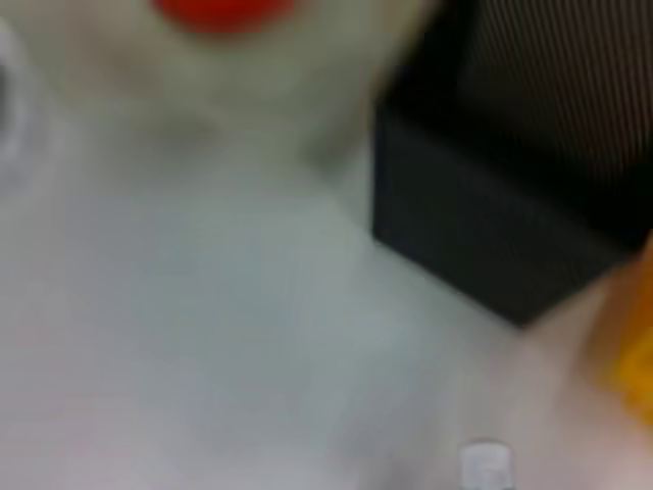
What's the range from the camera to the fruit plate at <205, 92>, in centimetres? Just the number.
26.3
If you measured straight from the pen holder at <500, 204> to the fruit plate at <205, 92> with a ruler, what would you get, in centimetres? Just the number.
15.2
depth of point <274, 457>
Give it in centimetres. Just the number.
23.0
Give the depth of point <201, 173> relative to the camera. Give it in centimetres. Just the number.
25.6
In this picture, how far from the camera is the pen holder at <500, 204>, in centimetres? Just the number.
15.9
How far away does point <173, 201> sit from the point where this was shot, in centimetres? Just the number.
25.4
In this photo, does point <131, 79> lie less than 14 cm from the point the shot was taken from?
no
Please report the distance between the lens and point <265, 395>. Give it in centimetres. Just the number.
23.5
